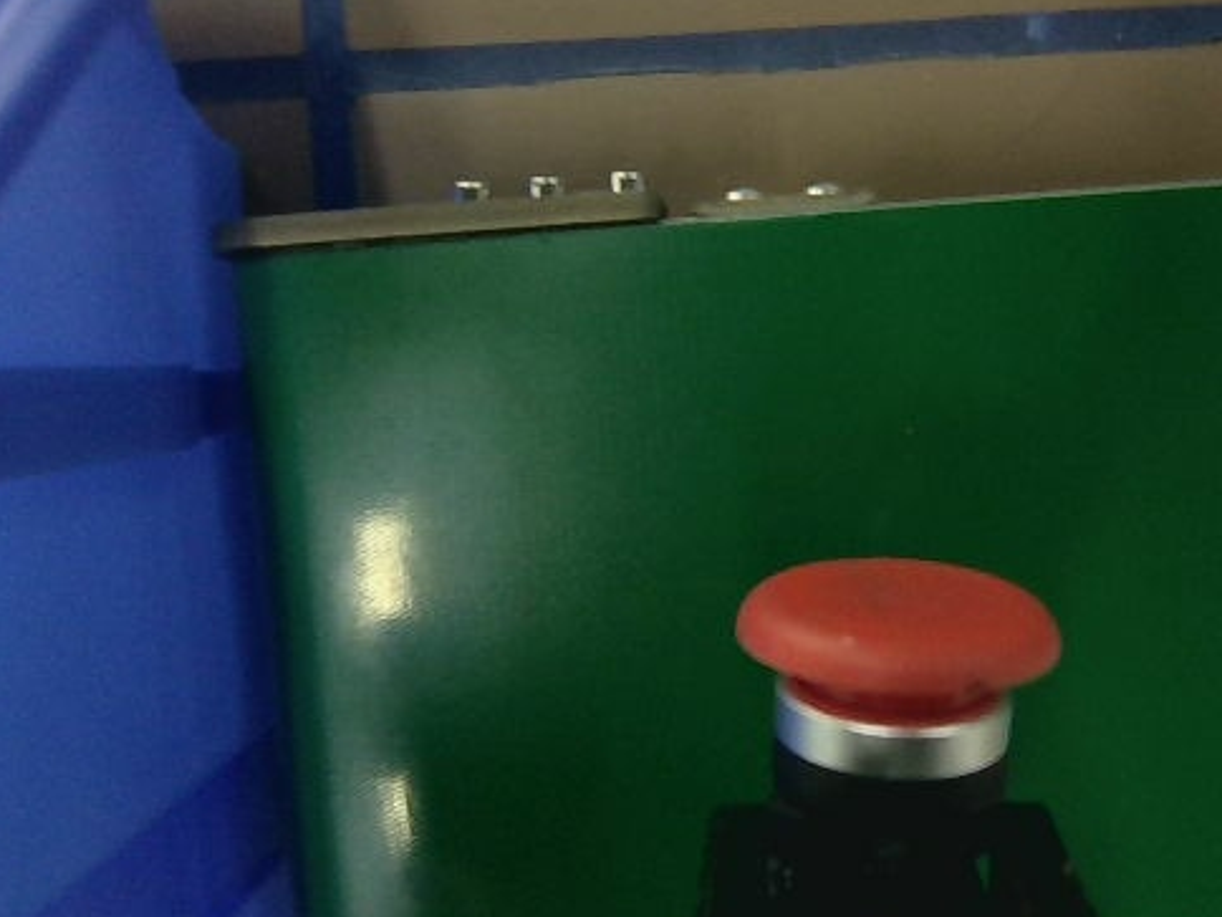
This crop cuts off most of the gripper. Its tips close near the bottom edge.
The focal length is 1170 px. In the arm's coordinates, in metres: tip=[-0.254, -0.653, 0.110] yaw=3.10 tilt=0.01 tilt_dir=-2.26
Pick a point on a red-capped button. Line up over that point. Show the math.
Red-capped button: pixel (897, 642)
Going straight down, the gripper lands at: (874, 878)
Gap right in the picture ≈ 0.002 m
Gap up in the picture ≈ 0.036 m
Picture right, in the arm's axes = (cos(yaw), sin(yaw)) = (cos(3.10), sin(3.10)) = (-0.999, 0.042)
Picture up, in the arm's axes = (-sin(yaw), cos(yaw)) = (-0.042, -0.999)
Move = gap right × picture right + gap up × picture up = 0.002 × (-0.999, 0.042) + 0.036 × (-0.042, -0.999) = (-0.004, -0.036) m
Target = tip + move = (-0.254, -0.653) + (-0.004, -0.036) = (-0.258, -0.689) m
Distance to move = √((-0.004)² + (-0.036)²) = 0.036 m
Lined up to begin with (within 0.02 m)? 0.036 ≥ 0.02, so no
